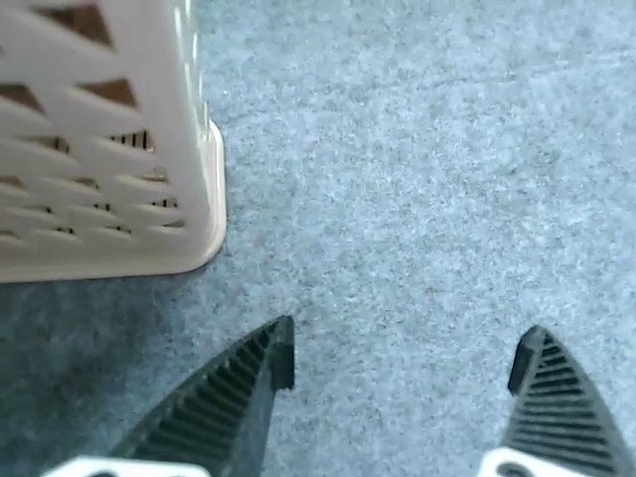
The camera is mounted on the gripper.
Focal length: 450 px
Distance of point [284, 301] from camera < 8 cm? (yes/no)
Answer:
No.
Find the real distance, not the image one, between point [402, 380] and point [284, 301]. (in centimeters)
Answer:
5.2
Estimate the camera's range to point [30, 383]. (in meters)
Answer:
0.145
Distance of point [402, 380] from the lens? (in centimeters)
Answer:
16.5
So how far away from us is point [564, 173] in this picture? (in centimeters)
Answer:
21.2
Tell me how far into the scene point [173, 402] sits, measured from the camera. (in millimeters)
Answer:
86
